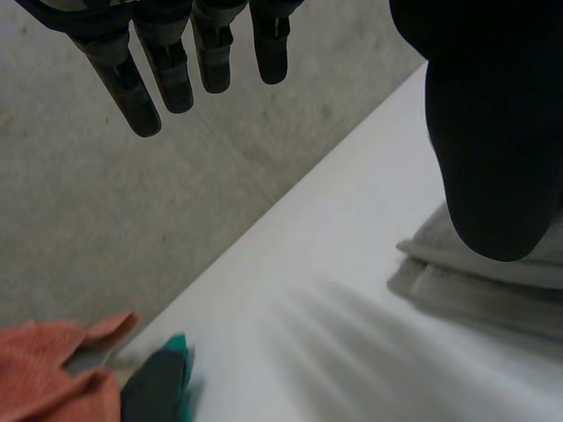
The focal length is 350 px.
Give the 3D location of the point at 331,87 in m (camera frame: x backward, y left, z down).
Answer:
(-0.740, -0.105, -0.272)

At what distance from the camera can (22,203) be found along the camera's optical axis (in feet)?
1.829

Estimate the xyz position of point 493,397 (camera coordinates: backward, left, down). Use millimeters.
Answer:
(-186, -115, 100)

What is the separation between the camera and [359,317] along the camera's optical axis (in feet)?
0.976

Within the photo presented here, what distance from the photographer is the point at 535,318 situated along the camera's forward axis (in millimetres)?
202

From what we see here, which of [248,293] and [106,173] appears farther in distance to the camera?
[106,173]

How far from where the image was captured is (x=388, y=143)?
561 mm

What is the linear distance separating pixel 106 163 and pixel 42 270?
0.210 metres

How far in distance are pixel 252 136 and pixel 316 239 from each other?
31.3 cm

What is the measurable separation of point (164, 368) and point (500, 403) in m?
0.268

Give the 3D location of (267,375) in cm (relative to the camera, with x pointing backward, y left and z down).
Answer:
(-31.5, 1.3, 14.8)

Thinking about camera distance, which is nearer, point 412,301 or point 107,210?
point 412,301

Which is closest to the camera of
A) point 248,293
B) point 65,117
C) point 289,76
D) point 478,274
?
point 478,274

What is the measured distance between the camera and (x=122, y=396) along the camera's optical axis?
31.9 cm

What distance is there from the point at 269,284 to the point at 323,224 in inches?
4.39

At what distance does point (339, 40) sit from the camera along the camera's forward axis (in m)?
0.736

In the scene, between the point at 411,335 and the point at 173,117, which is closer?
the point at 411,335

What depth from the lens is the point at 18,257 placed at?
0.564 m

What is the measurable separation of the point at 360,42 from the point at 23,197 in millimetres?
716

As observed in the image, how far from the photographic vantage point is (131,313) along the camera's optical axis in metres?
0.474

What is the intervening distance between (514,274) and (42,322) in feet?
2.245

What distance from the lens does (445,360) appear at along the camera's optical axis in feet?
0.719

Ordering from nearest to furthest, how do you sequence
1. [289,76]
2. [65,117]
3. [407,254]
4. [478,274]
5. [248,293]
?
[478,274], [407,254], [248,293], [65,117], [289,76]
